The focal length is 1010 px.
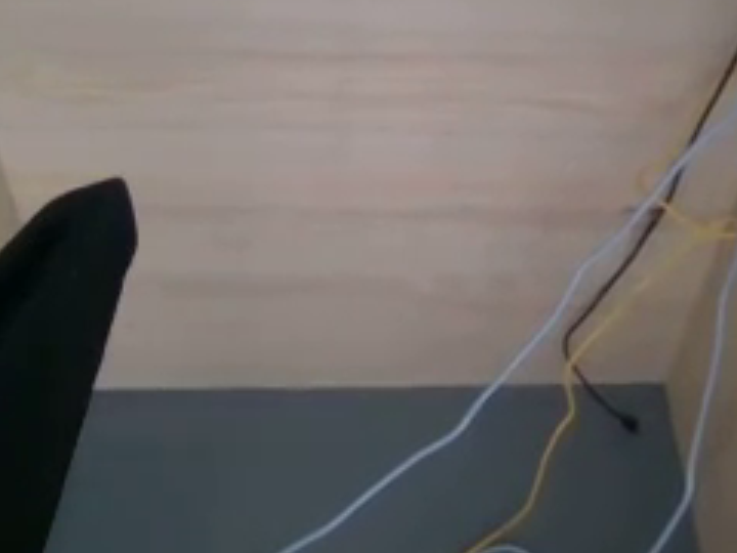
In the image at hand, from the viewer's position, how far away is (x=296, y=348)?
1214 mm

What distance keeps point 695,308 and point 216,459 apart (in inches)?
22.68

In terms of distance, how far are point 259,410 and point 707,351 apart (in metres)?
0.53

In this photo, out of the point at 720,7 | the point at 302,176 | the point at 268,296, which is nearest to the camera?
the point at 720,7

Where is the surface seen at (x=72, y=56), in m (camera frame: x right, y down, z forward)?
(-0.250, -0.186, 0.904)

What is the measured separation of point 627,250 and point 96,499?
653 mm

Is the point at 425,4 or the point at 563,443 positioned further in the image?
the point at 563,443

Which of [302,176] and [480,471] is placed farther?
[480,471]

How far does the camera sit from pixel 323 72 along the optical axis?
0.91 metres

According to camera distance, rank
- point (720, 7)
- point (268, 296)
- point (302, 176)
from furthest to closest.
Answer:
point (268, 296)
point (302, 176)
point (720, 7)

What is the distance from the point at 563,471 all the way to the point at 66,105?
2.217ft

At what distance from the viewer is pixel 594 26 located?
86.9 centimetres

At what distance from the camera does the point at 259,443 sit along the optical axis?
1.24m

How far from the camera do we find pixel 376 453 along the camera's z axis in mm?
1223

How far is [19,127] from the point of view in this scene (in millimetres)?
964

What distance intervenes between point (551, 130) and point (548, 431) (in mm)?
424

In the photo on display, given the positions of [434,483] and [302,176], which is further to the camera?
[434,483]

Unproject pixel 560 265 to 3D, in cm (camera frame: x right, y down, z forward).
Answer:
(20.9, -0.9, 110.5)

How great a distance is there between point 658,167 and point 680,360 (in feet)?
1.00

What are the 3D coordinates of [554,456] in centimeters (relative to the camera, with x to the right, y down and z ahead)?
(22.2, 21.4, 121.3)

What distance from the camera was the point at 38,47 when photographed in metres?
0.90

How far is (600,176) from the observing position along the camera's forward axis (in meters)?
1.00

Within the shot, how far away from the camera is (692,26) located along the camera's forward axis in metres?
0.87
